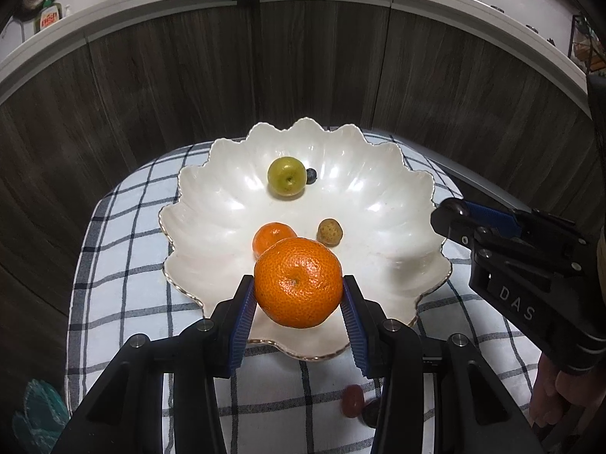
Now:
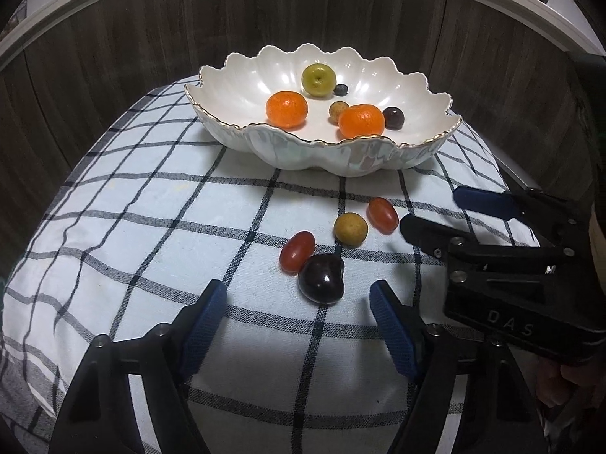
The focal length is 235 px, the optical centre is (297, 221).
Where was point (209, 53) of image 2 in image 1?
[139, 132]
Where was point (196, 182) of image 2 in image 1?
hidden
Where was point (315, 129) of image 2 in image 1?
hidden
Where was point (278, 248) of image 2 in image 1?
[335, 398]
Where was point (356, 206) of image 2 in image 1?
hidden
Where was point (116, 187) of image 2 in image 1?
hidden
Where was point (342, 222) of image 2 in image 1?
hidden
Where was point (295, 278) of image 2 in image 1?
[357, 413]
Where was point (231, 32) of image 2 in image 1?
[157, 101]
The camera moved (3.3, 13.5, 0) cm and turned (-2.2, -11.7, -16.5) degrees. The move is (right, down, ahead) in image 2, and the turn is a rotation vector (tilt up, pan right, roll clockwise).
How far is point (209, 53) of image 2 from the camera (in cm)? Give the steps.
In image 1: (139, 132)
Lens distortion: too large to triangulate
Depth by eye ≈ 45.4 cm
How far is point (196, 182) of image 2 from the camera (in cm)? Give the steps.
In image 1: hidden, so can't triangulate
Depth by eye ≈ 19.5 cm
